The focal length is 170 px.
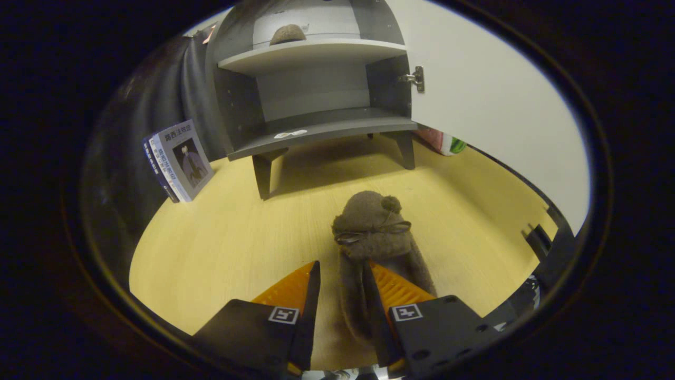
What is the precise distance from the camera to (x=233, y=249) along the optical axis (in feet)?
0.799

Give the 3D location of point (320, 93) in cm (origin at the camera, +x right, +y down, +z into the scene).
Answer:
(-6.9, -37.2, 44.7)

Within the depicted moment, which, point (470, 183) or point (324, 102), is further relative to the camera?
point (324, 102)

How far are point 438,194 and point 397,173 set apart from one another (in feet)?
0.348

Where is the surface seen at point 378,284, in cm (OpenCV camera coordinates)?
(2.5, 6.9, 10.4)

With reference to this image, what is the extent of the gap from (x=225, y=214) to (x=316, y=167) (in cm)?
25.4

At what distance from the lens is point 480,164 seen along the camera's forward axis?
14.27 inches

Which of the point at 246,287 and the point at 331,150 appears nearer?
the point at 246,287

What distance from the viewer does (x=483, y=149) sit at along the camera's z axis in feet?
0.537

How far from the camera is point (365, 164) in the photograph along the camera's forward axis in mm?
406

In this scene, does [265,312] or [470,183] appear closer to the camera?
[265,312]

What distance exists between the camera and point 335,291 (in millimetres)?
184

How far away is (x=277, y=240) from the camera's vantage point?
25.7 cm

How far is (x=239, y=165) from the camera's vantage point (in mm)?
505

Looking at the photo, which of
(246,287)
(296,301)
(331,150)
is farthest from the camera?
(331,150)

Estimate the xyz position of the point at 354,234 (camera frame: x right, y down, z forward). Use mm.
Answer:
(12, 41, 164)

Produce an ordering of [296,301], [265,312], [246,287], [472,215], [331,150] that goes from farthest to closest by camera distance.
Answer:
[331,150]
[472,215]
[246,287]
[296,301]
[265,312]

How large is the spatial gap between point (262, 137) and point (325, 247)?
0.838ft

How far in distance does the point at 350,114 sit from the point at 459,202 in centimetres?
33.0

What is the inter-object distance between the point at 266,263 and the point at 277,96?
51.1cm

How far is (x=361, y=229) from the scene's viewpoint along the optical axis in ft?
0.538

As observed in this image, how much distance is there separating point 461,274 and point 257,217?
0.360m

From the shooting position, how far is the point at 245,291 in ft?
0.602
